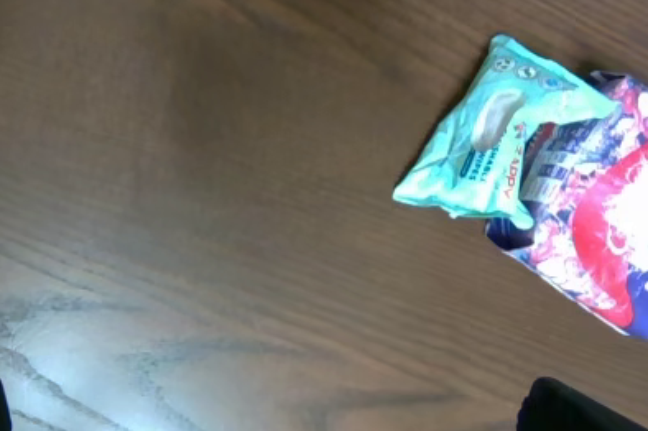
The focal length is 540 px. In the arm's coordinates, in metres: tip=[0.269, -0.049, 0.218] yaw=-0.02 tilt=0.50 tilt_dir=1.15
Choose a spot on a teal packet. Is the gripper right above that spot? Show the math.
Teal packet: pixel (462, 178)
Going straight down, the gripper lands at: (181, 273)
Gap right in the picture ≈ 0.162 m
Gap up in the picture ≈ 0.058 m
Picture right, in the arm's axes = (cos(yaw), sin(yaw)) = (cos(-0.02), sin(-0.02)) = (1.000, -0.020)
Picture up, in the arm's axes = (-sin(yaw), cos(yaw)) = (0.020, 1.000)
Move = gap right * picture right + gap up * picture up = 0.162 * (1.000, -0.020) + 0.058 * (0.020, 1.000) = (0.163, 0.055) m
New position = tip + move = (0.269, -0.049) + (0.163, 0.055) = (0.432, 0.006) m
Distance to move = sqrt(0.163^2 + 0.055^2) = 0.172 m
Lined up (within 0.02 m)? 0.172 >= 0.02, so no
